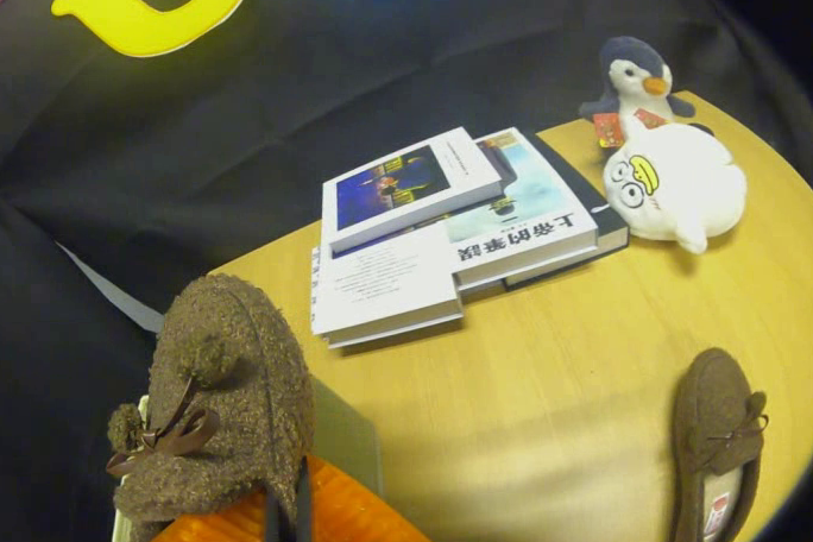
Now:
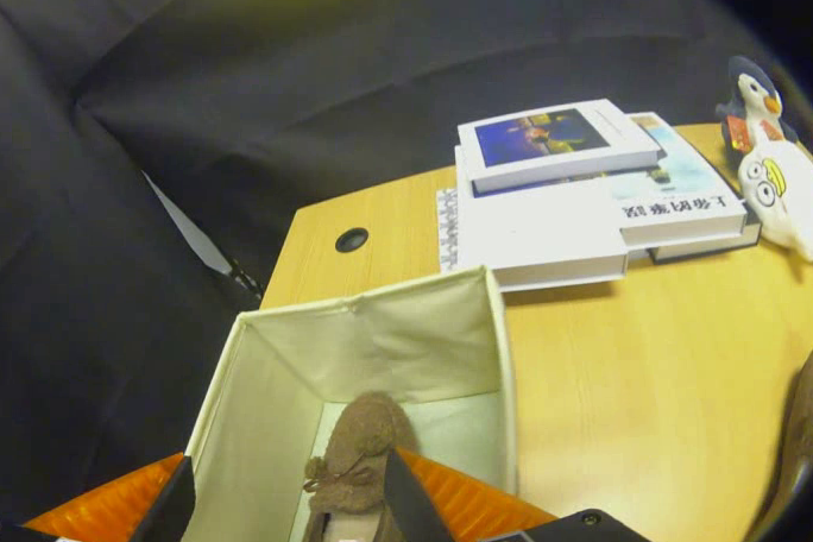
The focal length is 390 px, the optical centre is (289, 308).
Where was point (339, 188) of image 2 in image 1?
[236, 251]
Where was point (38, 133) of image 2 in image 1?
out of view
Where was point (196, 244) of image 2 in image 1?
[134, 313]
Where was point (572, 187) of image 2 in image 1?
[415, 235]
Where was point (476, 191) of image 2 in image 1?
[333, 252]
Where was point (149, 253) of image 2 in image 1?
[86, 326]
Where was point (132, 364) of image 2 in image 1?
[91, 426]
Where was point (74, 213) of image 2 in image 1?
[15, 300]
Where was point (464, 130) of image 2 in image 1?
[327, 187]
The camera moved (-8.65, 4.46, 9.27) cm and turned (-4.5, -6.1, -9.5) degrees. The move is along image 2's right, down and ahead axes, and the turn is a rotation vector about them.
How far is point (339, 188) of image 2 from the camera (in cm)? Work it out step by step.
Same point in image 1: (236, 251)
Lens distortion: too large to triangulate
Estimated depth ≈ 73.5 cm
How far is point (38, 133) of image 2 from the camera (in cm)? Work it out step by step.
Same point in image 1: out of view, so can't triangulate
Estimated depth ≈ 59.3 cm
